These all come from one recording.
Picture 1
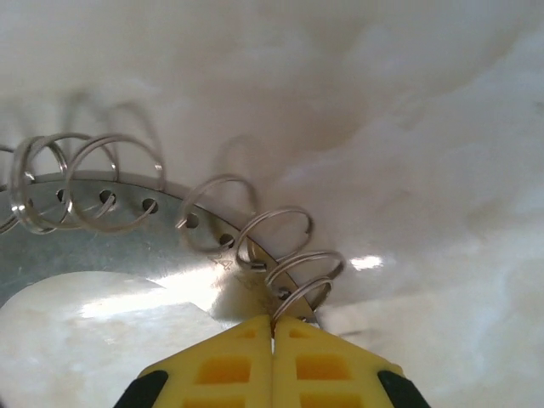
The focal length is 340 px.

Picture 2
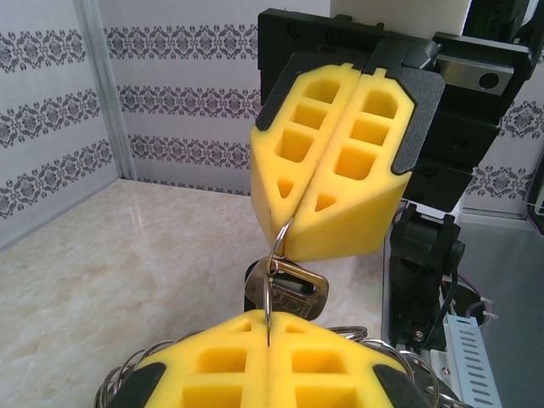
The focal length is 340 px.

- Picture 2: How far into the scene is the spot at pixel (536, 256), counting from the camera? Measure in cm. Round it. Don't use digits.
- Fifty-nine centimetres.
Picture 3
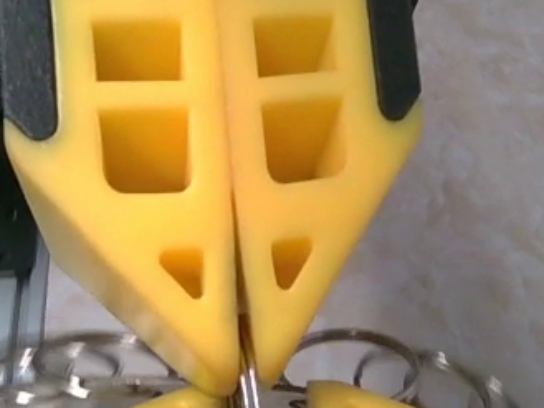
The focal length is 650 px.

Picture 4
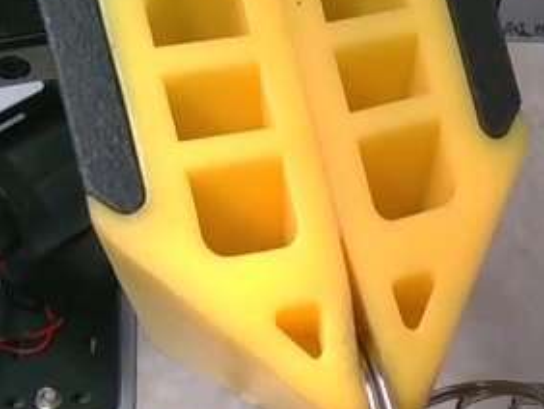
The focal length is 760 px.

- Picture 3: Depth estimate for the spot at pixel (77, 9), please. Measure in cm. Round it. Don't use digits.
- Eight centimetres.
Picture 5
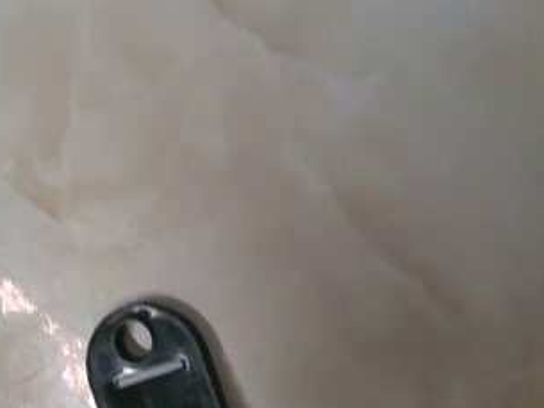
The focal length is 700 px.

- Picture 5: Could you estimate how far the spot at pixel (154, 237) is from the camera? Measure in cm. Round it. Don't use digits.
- Eleven centimetres.
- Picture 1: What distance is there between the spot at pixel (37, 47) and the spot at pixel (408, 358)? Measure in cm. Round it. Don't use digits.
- Fourteen centimetres.
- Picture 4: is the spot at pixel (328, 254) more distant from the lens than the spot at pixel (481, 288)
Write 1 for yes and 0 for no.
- 0
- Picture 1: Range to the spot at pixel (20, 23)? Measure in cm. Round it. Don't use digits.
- Eight centimetres.
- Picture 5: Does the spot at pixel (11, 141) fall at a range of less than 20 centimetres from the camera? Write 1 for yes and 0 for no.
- 1
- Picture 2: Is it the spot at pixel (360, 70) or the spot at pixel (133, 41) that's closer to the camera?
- The spot at pixel (360, 70).
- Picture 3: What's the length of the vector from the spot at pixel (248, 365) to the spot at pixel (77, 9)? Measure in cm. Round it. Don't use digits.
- Five centimetres.
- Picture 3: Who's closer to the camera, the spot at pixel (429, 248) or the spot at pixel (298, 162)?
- The spot at pixel (298, 162).
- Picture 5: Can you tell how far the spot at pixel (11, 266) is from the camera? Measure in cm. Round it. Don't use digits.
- Twelve centimetres.
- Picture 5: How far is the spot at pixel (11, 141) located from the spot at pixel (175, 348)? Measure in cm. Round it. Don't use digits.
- Five centimetres.
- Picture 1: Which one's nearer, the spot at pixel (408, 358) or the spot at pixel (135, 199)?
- The spot at pixel (135, 199).
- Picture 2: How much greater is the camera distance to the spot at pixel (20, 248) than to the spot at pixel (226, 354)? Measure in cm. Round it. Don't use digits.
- Fifty-eight centimetres.
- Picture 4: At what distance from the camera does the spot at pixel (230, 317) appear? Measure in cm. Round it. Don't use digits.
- Eight centimetres.
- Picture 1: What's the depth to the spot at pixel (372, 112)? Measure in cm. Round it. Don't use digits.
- Nine centimetres.
